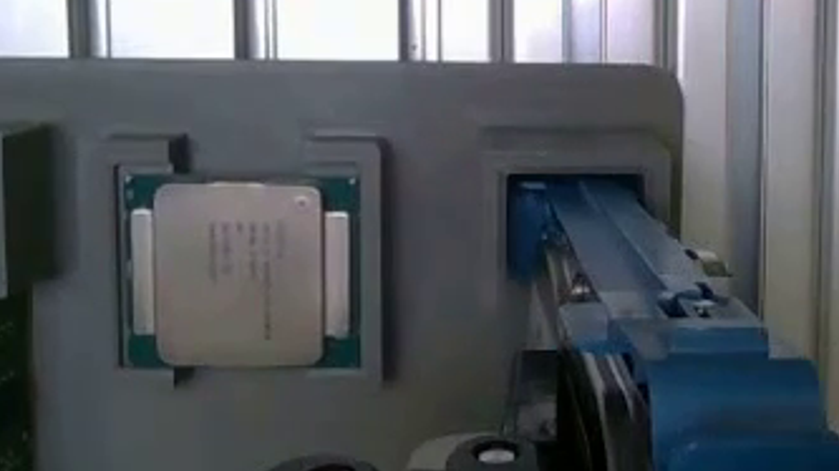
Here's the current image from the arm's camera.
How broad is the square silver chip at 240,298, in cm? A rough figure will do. 4 cm
